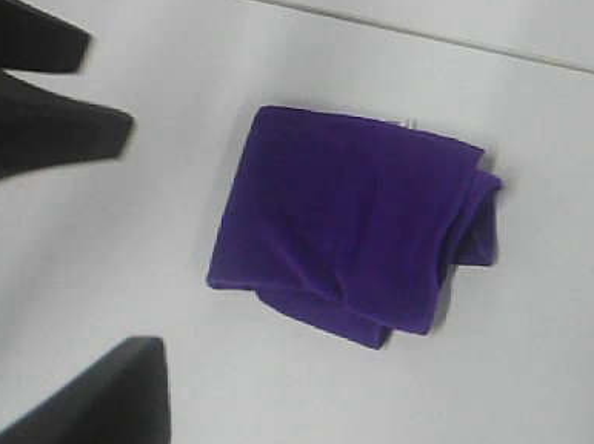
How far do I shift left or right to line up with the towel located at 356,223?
11 mm left
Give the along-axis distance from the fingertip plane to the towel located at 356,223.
354 mm
